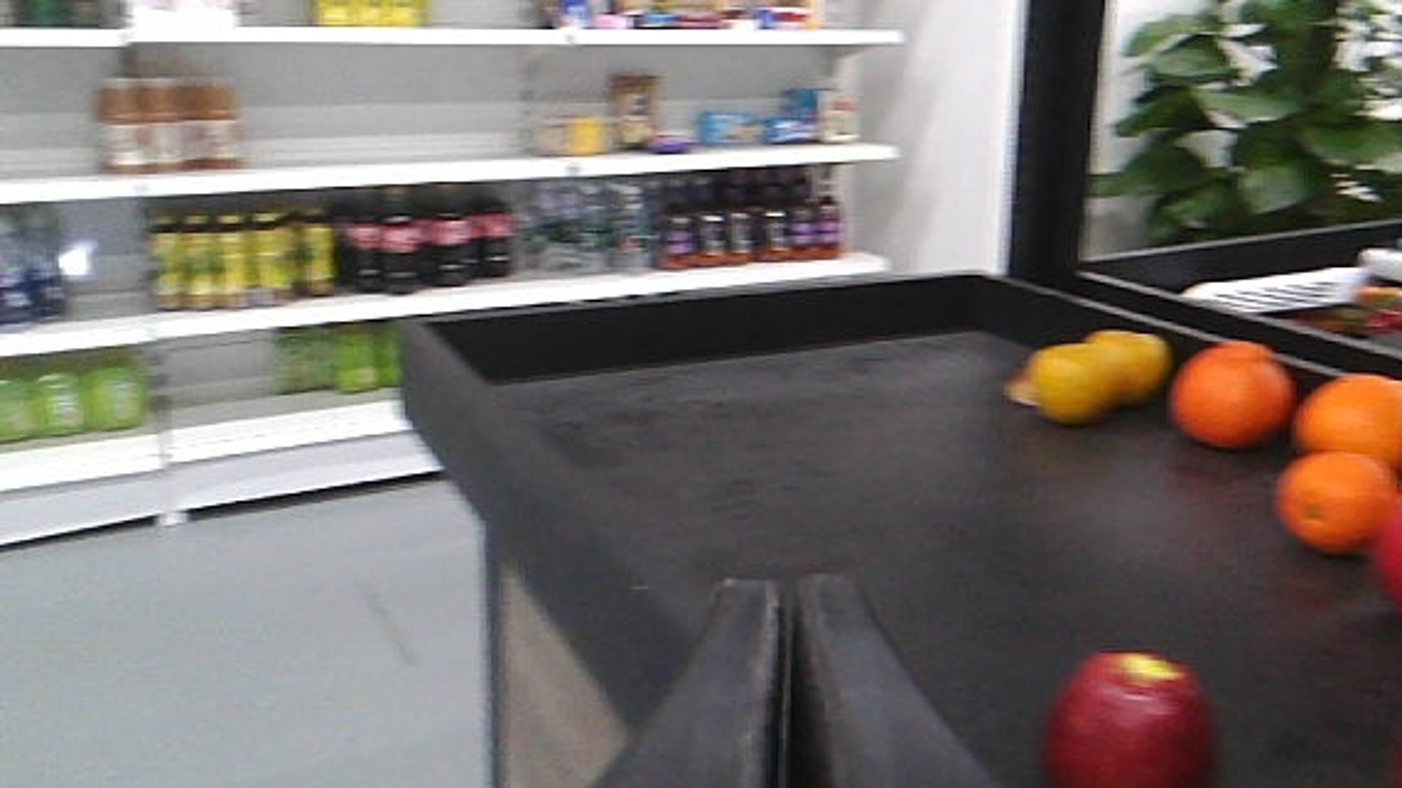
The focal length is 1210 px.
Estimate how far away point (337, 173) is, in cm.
266.1
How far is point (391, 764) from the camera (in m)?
1.742
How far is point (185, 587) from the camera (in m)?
2.270
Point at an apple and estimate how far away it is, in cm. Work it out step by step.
Pixel: (1125, 730)
Opposite edges: (1042, 747), (1211, 747)
Size in the image = 1211 - 1042 = 169 px
Physical size ~ 7.2 cm
Depth = focal length * physical size / size in the image = 1210 * 7.2 / 169 = 51.6 cm
